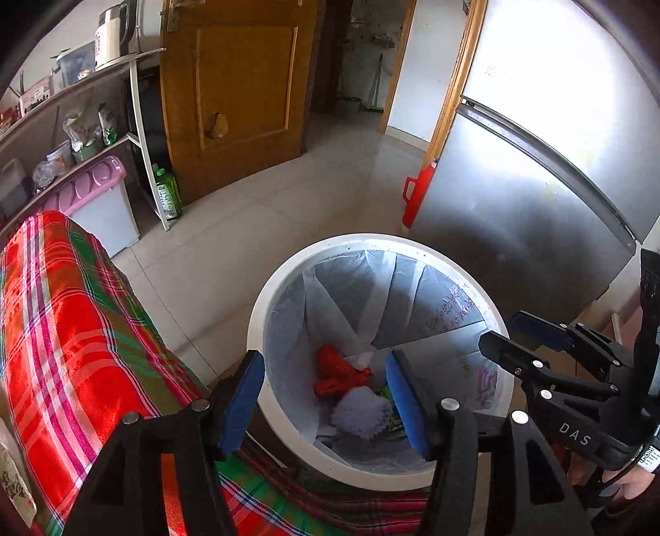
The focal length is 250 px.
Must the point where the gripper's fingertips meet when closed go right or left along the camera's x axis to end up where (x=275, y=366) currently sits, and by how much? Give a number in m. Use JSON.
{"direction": "left", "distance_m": 0.041}

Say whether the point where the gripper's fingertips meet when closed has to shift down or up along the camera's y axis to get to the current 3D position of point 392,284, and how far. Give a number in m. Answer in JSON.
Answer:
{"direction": "up", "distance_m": 0.039}

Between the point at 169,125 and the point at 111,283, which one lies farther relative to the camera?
the point at 169,125

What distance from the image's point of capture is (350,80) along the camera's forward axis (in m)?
2.23

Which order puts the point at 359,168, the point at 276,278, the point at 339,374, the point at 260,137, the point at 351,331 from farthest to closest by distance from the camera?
the point at 359,168 → the point at 260,137 → the point at 351,331 → the point at 339,374 → the point at 276,278

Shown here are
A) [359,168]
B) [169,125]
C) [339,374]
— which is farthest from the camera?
[359,168]

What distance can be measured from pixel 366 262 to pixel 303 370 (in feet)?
0.47

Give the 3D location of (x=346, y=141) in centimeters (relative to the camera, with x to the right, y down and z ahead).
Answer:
(15.1, -114.6, 173.7)

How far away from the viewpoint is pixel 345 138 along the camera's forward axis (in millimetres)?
1766

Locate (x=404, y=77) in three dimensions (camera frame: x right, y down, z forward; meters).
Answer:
(0.668, -1.823, 1.550)

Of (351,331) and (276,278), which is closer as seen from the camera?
(276,278)

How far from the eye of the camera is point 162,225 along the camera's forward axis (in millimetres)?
909

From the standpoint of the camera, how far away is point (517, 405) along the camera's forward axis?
0.60 m

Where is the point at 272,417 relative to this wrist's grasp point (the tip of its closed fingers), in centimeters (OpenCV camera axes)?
(-3.5, 5.0, 1.8)

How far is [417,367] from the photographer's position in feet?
1.03

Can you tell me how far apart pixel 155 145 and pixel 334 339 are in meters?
1.07

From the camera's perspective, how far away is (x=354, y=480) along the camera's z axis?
127 mm

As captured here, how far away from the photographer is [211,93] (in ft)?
2.37

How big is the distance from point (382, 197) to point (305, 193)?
407mm

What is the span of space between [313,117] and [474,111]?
88.14 inches

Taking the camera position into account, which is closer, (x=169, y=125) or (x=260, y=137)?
(x=169, y=125)

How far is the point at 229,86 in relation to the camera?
2.481 ft

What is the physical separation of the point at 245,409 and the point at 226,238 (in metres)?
0.93

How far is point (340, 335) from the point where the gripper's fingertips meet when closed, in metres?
0.22

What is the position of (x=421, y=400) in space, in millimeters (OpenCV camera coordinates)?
(32, 39, 77)

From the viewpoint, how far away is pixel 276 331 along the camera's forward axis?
213 millimetres

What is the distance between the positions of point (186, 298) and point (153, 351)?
1.976ft
